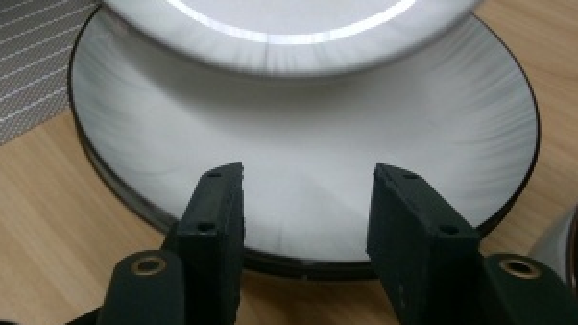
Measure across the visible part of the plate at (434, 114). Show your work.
Actual size ≈ 15.0 cm
Opposite edges: (85, 140), (537, 150)
Apparent size = √((537 − 85)² + (150 − 140)²) = 452 px
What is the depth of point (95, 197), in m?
0.164
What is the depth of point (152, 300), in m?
0.059
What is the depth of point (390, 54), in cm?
16.8
